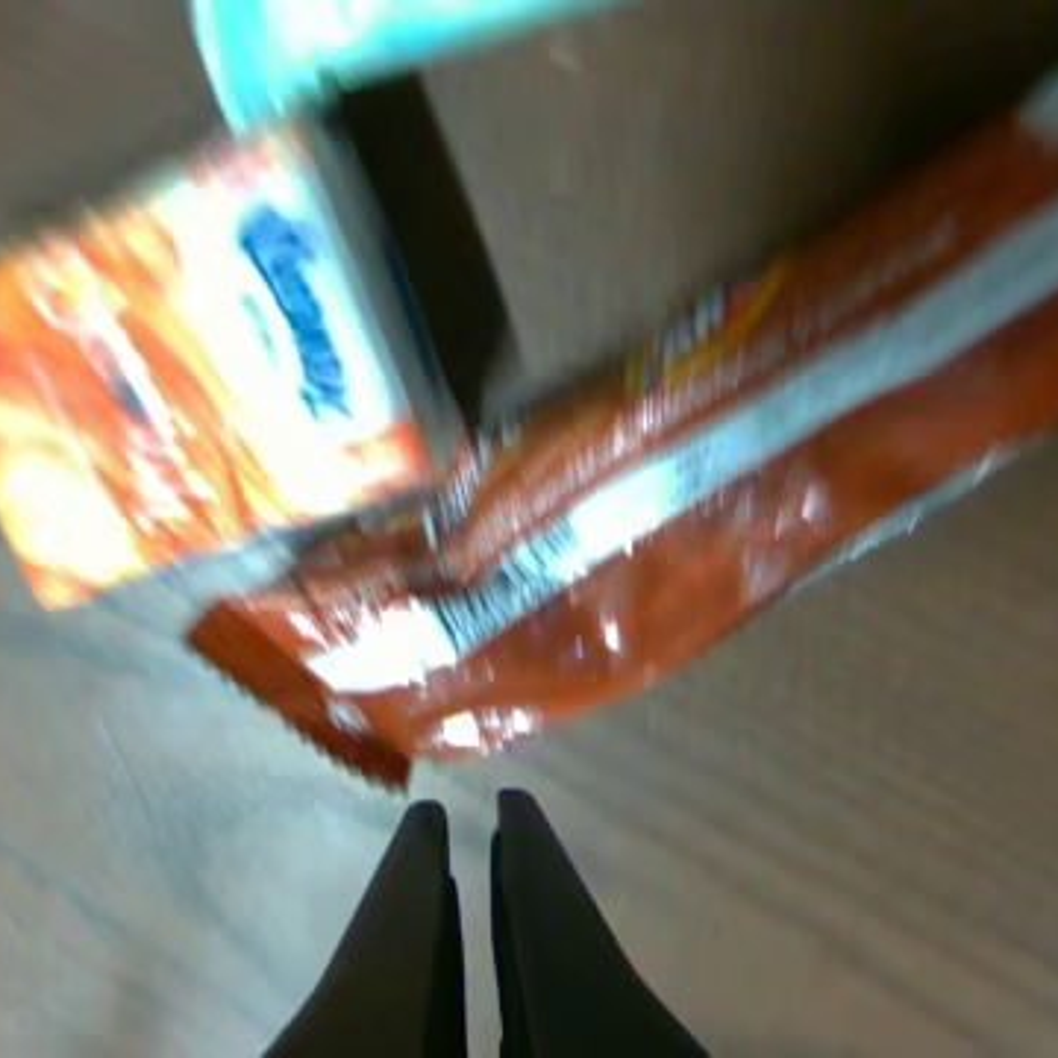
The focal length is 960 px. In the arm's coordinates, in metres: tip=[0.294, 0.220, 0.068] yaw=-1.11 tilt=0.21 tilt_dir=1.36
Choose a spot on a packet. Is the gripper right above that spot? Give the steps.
Packet: at (1053, 265)
Spot straight below the gripper: (518, 607)
Gap right in the picture ≈ 0.072 m
Gap up in the picture ≈ 0.058 m
Picture right, in the arm's axes = (cos(yaw), sin(yaw)) = (cos(-1.11), sin(-1.11)) = (0.445, -0.896)
Picture up, in the arm's axes = (-sin(yaw), cos(yaw)) = (0.896, 0.445)
Move = gap right × picture right + gap up × picture up = 0.072 × (0.445, -0.896) + 0.058 × (0.896, 0.445) = (0.084, -0.039) m
Goal = tip + move = (0.294, 0.220) + (0.084, -0.039) = (0.378, 0.181) m
Distance to move = √(0.084² + (-0.039)²) = 0.093 m
Lined up (within 0.02 m)? 0.093 ≥ 0.02, so no
